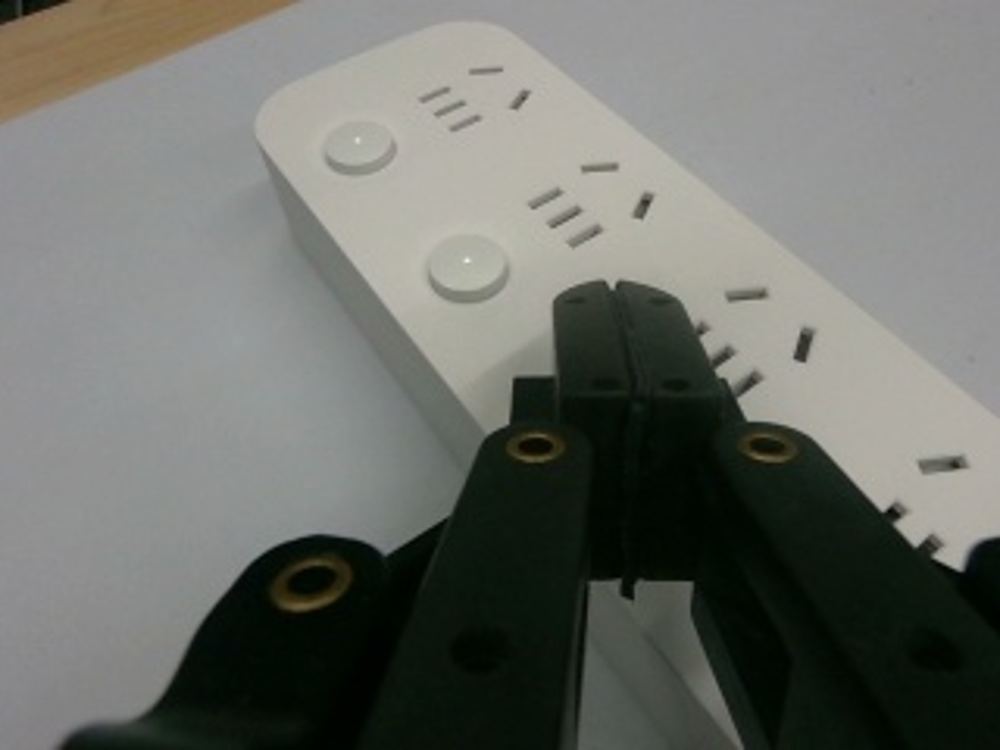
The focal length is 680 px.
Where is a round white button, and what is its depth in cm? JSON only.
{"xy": [467, 260], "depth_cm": 12.3}
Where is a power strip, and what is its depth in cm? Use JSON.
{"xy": [476, 192], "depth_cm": 13.6}
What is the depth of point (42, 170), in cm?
18.8
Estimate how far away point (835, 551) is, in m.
0.061
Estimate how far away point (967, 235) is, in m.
0.174
